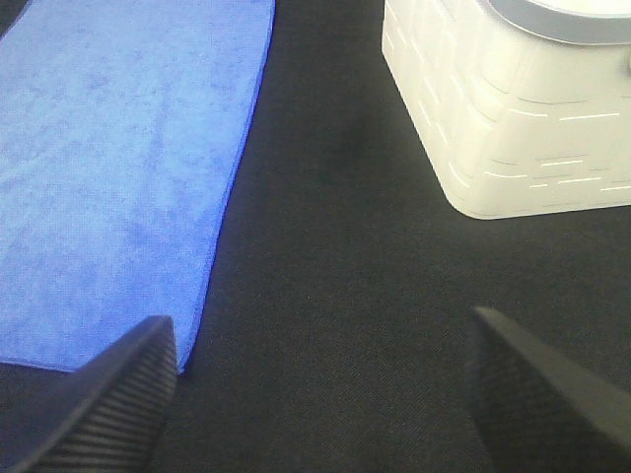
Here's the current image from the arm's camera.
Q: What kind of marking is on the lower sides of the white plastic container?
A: Broken horizontal lines
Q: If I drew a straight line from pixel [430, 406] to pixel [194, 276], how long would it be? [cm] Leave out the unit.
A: 21.0
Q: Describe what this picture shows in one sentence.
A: A blue cloth lies flat on a dark surface at the left, with a white plastic container at the upper right and blurry dark gripper fingers at the bottom corners.
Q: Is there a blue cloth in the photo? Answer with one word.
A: Yes
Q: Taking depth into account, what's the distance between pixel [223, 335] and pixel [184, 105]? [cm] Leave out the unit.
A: 28.8
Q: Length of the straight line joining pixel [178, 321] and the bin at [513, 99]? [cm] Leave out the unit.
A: 29.5
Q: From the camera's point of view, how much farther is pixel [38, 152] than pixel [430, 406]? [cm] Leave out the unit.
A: 15.1
